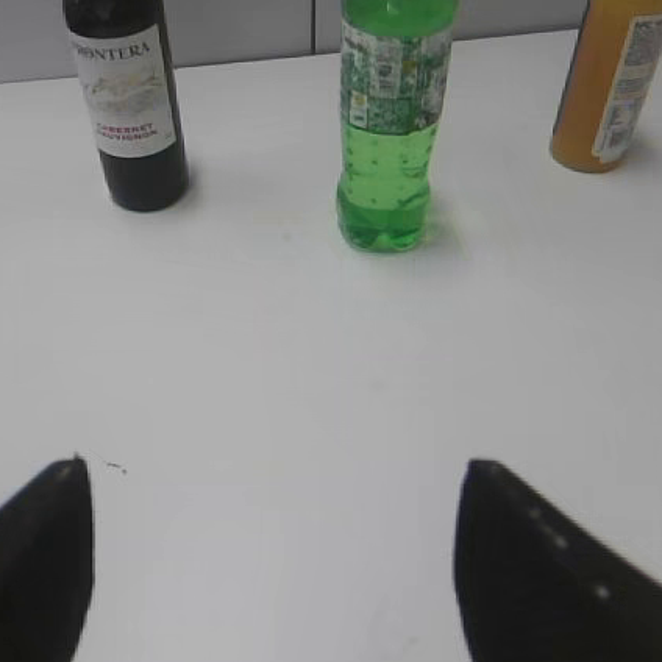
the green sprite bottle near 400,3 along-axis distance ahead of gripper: 0.293 meters
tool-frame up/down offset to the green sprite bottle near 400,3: Up 0.082 meters
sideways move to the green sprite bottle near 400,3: Right 0.064 meters
